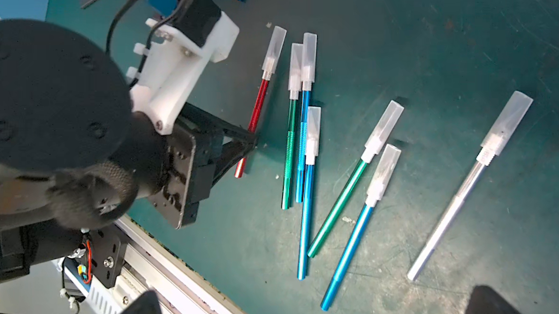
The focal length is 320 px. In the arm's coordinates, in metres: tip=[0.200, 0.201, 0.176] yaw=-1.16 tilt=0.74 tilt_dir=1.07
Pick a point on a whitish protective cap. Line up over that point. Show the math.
Whitish protective cap: pixel (379, 137)
Spot straight below the gripper: (417, 225)
Offset right in the image ≈ -0.026 m
Offset up in the image ≈ 0.061 m
Image right, in the arm's axes = (cos(yaw), sin(yaw)) = (cos(-1.16), sin(-1.16)) = (0.399, -0.917)
Image up, in the arm's axes = (-sin(yaw), cos(yaw)) = (0.917, 0.399)
Move = offset right × image right + offset up × image up = -0.026 × (0.399, -0.917) + 0.061 × (0.917, 0.399) = (0.046, 0.048) m
Target = tip + move = (0.200, 0.201) + (0.046, 0.048) = (0.246, 0.249) m
Distance to move = √(0.046² + 0.048²) = 0.066 m
Lined up before moving (within 0.02 m)? 0.066 ≥ 0.02, so no
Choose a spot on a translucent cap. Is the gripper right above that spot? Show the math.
Translucent cap: pixel (277, 39)
Spot straight below the gripper: (417, 225)
Offset right in the image ≈ -0.124 m
Offset up in the image ≈ 0.152 m
Image right, in the arm's axes = (cos(yaw), sin(yaw)) = (cos(-1.16), sin(-1.16)) = (0.399, -0.917)
Image up, in the arm's axes = (-sin(yaw), cos(yaw)) = (0.917, 0.399)
Move = offset right × image right + offset up × image up = -0.124 × (0.399, -0.917) + 0.152 × (0.917, 0.399) = (0.090, 0.174) m
Target = tip + move = (0.200, 0.201) + (0.090, 0.174) = (0.290, 0.375) m
Distance to move = √(0.090² + 0.174²) = 0.196 m
Lined up (within 0.02 m)? 0.196 ≥ 0.02, so no
